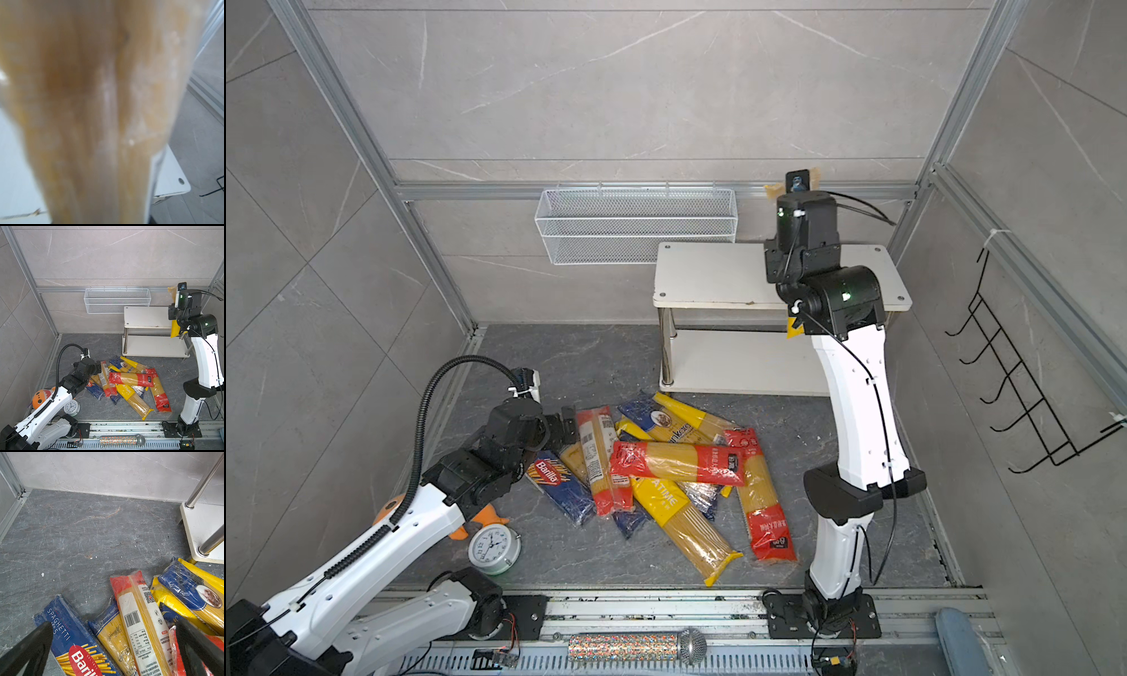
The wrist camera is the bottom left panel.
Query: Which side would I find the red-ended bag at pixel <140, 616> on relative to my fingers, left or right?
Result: right
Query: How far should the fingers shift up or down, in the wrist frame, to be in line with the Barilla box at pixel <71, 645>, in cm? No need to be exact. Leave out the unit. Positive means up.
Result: -14
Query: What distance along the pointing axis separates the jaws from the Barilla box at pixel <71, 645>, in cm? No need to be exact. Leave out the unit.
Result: 7
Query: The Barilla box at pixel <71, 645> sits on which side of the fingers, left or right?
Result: left
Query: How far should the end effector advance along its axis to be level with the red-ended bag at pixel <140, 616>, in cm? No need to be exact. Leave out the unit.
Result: 11
